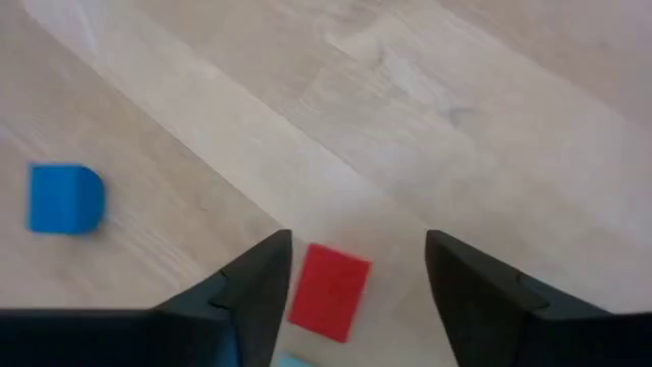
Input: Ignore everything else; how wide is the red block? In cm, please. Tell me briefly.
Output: 2.9 cm, roughly.
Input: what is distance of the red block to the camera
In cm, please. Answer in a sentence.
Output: I'd estimate 14.8 cm.
